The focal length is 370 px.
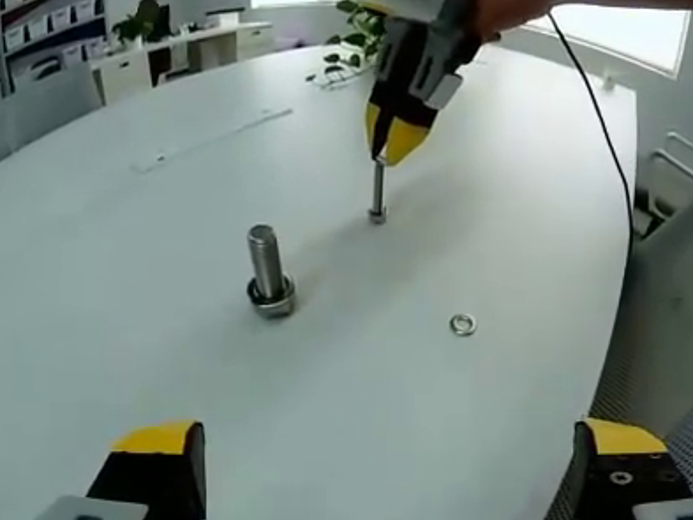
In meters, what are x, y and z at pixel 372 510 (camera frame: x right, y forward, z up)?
(0.011, 0.158, -0.126)

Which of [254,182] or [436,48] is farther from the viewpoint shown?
[254,182]

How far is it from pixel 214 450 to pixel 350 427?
8.0cm

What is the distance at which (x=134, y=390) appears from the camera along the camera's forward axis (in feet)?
0.686

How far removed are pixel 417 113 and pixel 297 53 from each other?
3.781 feet

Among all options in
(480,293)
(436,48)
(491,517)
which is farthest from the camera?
(480,293)

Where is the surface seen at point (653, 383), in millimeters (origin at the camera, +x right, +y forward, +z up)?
(218, 190, -89)

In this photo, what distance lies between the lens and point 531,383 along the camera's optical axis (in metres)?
0.212

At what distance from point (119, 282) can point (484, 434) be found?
310mm

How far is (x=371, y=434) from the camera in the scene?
0.631ft

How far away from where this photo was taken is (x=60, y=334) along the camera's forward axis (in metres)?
0.241

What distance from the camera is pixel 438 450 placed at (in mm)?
182

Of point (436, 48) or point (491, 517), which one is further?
point (436, 48)

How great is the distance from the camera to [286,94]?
734mm

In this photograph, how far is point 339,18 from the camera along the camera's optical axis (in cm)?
294.5

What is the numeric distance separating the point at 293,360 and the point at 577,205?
37.4 centimetres

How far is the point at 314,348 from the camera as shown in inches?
9.47
